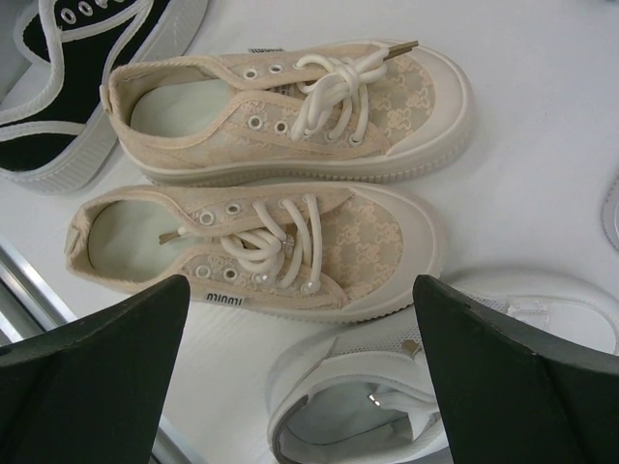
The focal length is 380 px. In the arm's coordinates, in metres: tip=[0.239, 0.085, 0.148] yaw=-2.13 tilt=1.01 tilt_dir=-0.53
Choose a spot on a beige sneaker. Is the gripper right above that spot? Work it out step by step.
Beige sneaker: pixel (327, 251)
Spot straight below the gripper: (307, 287)
Offset right in the image ≈ 0.011 m
Offset up in the image ≈ 0.022 m
Image right, in the arm's axes = (cos(yaw), sin(yaw)) = (cos(-2.13), sin(-2.13)) = (-0.531, -0.848)
Image up, in the arm's axes = (-sin(yaw), cos(yaw)) = (0.848, -0.531)
Move = offset right · image right + offset up · image up = 0.011 · (-0.531, -0.848) + 0.022 · (0.848, -0.531) = (0.013, -0.021) m
Target = tip + move = (0.239, 0.085) + (0.013, -0.021) = (0.252, 0.064) m
Distance to move = √(0.013² + (-0.021)²) = 0.025 m
Lined up (within 0.02 m)? 0.025 ≥ 0.02, so no
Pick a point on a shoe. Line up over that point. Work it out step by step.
Shoe: pixel (63, 45)
Spot straight below the gripper: (307, 287)
Offset right in the image ≈ -0.154 m
Offset up in the image ≈ 0.149 m
Image right, in the arm's axes = (cos(yaw), sin(yaw)) = (cos(-2.13), sin(-2.13)) = (-0.531, -0.848)
Image up, in the arm's axes = (-sin(yaw), cos(yaw)) = (0.848, -0.531)
Move = offset right · image right + offset up · image up = -0.154 · (-0.531, -0.848) + 0.149 · (0.848, -0.531) = (0.208, 0.051) m
Target = tip + move = (0.239, 0.085) + (0.208, 0.051) = (0.447, 0.136) m
Distance to move = √(0.208² + 0.051²) = 0.214 m
Lined up before the move (within 0.02 m)? 0.214 ≥ 0.02, so no
